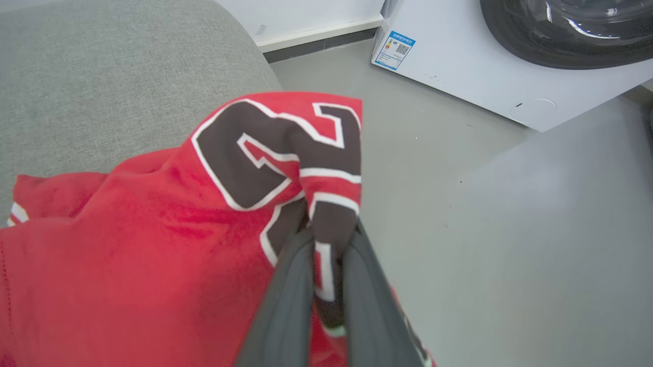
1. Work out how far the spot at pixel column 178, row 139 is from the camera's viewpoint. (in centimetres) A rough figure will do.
I'd estimate 19 cm.
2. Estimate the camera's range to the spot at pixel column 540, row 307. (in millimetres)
Around 491 mm.
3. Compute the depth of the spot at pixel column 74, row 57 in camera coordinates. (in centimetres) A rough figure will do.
Estimated at 20 cm.
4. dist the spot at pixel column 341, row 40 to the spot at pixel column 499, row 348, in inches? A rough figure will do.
Estimated: 31 in.
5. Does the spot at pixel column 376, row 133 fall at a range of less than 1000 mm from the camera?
yes
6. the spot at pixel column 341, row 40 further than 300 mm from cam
yes
